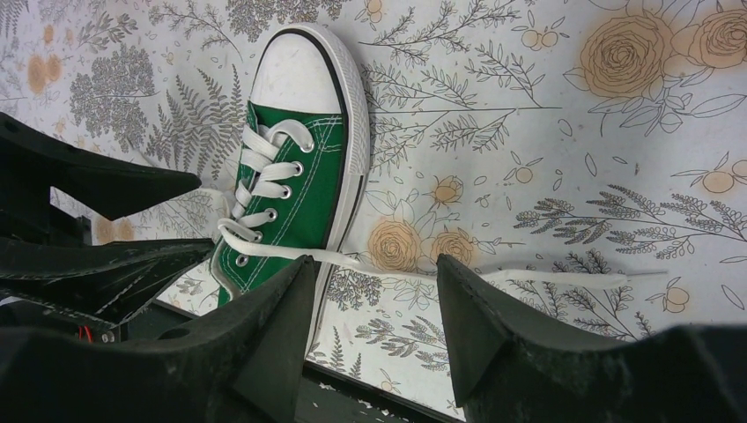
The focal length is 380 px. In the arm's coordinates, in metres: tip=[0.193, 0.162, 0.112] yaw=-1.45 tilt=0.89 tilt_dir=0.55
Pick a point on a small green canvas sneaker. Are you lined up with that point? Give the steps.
Small green canvas sneaker: pixel (304, 149)
Going straight down, the gripper lands at: (454, 230)
Gap right in the image ≈ -0.086 m
Gap up in the image ≈ 0.052 m
Image right, in the arm's axes = (cos(yaw), sin(yaw)) = (cos(-1.45), sin(-1.45)) = (0.121, -0.993)
Image up, in the arm's axes = (-sin(yaw), cos(yaw)) = (0.993, 0.121)
Move = gap right × image right + gap up × image up = -0.086 × (0.121, -0.993) + 0.052 × (0.993, 0.121) = (0.041, 0.092) m
Target = tip + move = (0.193, 0.162) + (0.041, 0.092) = (0.234, 0.254) m
Distance to move = √(0.041² + 0.092²) = 0.101 m
Lined up (within 0.02 m)? 0.101 ≥ 0.02, so no
